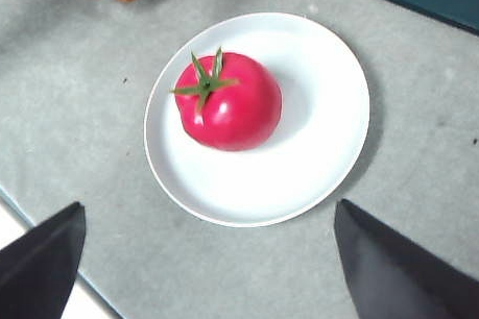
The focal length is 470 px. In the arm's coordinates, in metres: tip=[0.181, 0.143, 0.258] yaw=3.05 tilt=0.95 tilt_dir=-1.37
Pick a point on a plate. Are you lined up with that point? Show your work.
Plate: at (265, 185)
Where the gripper would land if lowered vertically: (337, 313)
Gap right in the image ≈ -0.041 m
Gap up in the image ≈ 0.091 m
Image right, in the arm's axes = (cos(yaw), sin(yaw)) = (cos(3.05), sin(3.05)) = (-0.996, 0.091)
Image up, in the arm's axes = (-sin(yaw), cos(yaw)) = (-0.091, -0.996)
Move = gap right × image right + gap up × image up = -0.041 × (-0.996, 0.091) + 0.091 × (-0.091, -0.996) = (0.033, -0.094) m
Goal = tip + move = (0.181, 0.143) + (0.033, -0.094) = (0.214, 0.049) m
Length of the move = √(0.033² + (-0.094)²) = 0.100 m
Lined up (within 0.02 m)? 0.100 ≥ 0.02, so no
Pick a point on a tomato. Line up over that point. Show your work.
Tomato: at (228, 96)
Where the gripper would land if lowered vertically: (337, 313)
Gap right in the image ≈ -0.050 m
Gap up in the image ≈ 0.135 m
Image right, in the arm's axes = (cos(yaw), sin(yaw)) = (cos(3.05), sin(3.05)) = (-0.996, 0.091)
Image up, in the arm's axes = (-sin(yaw), cos(yaw)) = (-0.091, -0.996)
Move = gap right × image right + gap up × image up = -0.050 × (-0.996, 0.091) + 0.135 × (-0.091, -0.996) = (0.038, -0.139) m
Goal = tip + move = (0.181, 0.143) + (0.038, -0.139) = (0.219, 0.004) m
Length of the move = √(0.038² + (-0.139)²) = 0.144 m
Lined up to begin with (within 0.02 m)? 0.144 ≥ 0.02, so no
